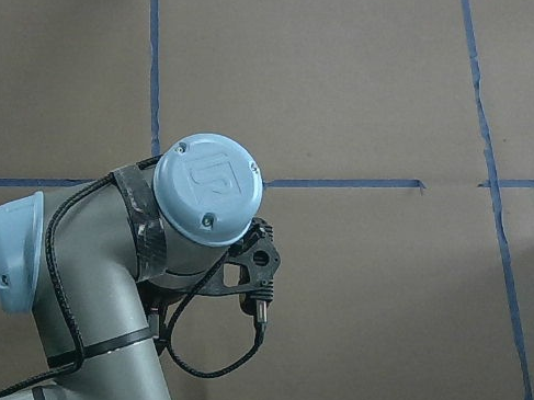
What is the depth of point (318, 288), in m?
0.855
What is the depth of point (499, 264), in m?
0.863
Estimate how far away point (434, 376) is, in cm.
82.2
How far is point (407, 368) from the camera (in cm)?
82.3
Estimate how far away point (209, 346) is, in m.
0.828
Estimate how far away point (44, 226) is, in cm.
50.2
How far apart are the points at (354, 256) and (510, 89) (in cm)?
30.6
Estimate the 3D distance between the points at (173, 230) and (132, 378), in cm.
10.5
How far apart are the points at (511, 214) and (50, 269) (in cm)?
61.4
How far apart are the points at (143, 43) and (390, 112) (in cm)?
32.1
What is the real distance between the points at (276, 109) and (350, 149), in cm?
10.2
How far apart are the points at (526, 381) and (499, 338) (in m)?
0.053
